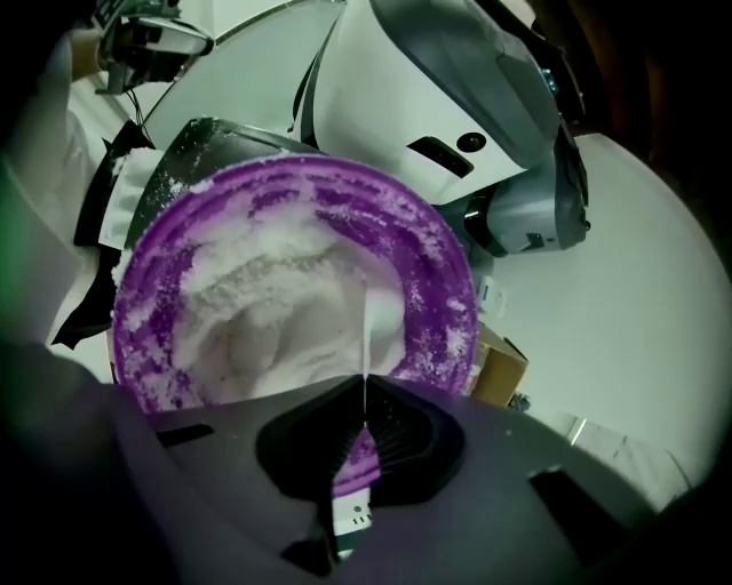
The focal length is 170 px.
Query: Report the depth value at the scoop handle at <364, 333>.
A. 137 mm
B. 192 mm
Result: A
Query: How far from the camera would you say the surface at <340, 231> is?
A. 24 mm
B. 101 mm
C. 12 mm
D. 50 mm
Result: B
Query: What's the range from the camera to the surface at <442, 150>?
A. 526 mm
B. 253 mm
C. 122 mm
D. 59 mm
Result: B
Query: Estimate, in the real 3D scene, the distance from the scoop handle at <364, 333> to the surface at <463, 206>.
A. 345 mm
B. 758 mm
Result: B
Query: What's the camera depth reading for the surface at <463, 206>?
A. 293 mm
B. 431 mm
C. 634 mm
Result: C
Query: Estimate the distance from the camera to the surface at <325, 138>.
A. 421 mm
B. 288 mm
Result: B
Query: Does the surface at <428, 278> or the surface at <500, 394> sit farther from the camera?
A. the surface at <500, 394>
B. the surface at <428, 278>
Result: A
